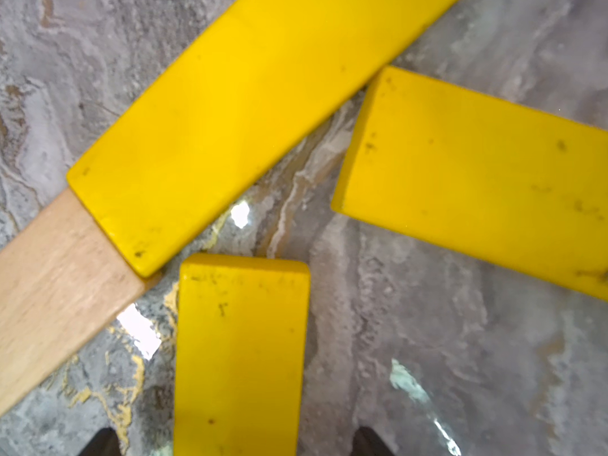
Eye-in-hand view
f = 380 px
From where the picture was taken, the surface at (358, 46) is about 8.2 cm away.
The vector from the surface at (173, 136) to the surface at (358, 46) has a length of 4.2 cm.
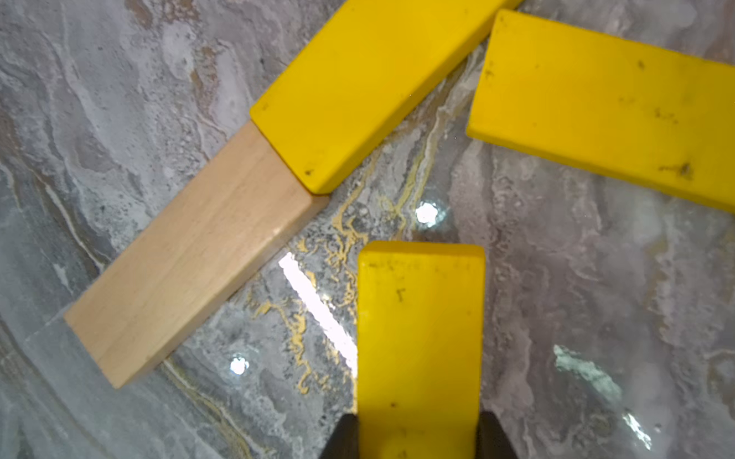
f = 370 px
From where the picture was taken, the surface at (400, 18) is about 9.7 cm away.
The vector from the surface at (400, 18) to the surface at (14, 161) has a length of 15.0 cm.
